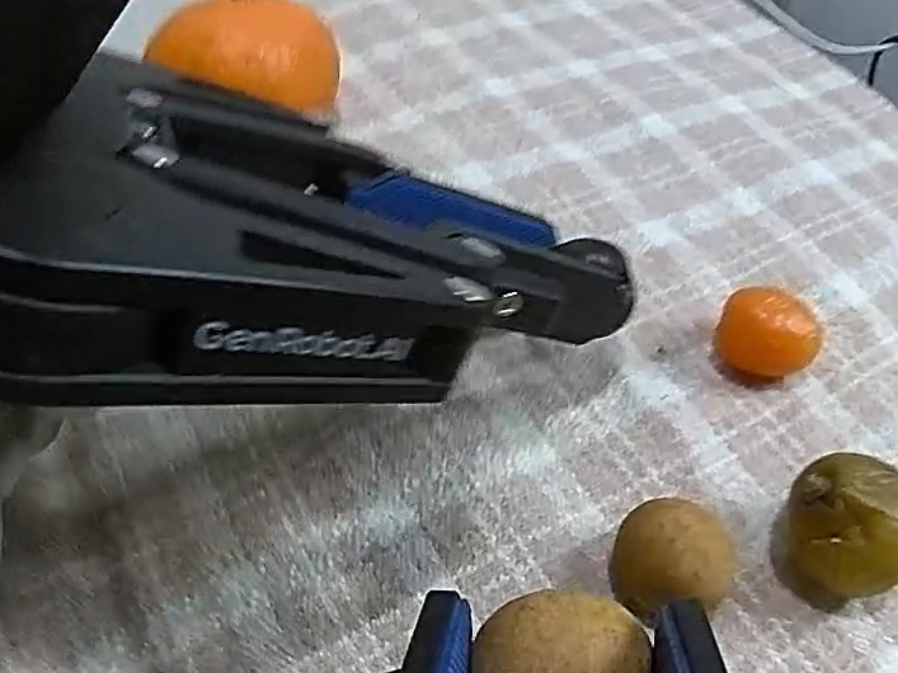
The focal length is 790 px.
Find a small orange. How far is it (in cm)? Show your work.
Location: (767, 334)
Endpoints: (769, 285), (769, 385)
Size in pixels = 385 − 285 = 100 px
Real size ≈ 2.7 cm
Depth = focal length × real size / size in pixels = 790 × 2.7 / 100 = 21.3 cm
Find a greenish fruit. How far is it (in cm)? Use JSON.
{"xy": [850, 528], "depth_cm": 16.1}
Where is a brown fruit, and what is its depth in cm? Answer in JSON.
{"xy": [560, 668], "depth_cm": 12.3}
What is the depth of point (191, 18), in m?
0.218
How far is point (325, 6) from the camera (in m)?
0.321
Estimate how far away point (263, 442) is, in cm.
18.6
